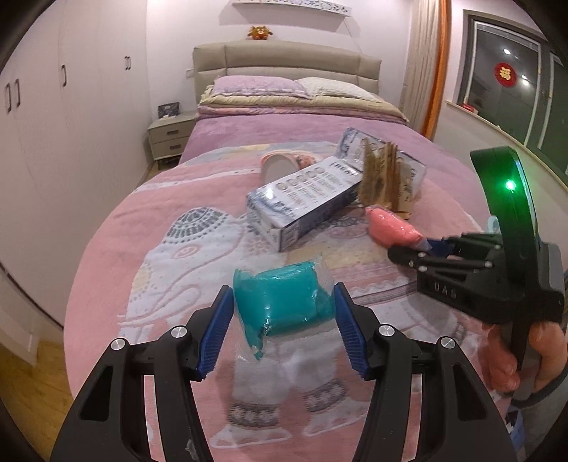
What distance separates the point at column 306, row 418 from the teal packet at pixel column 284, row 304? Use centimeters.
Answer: 9.2 cm.
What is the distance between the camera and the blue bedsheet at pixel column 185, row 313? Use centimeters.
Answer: Blue bedsheet not found.
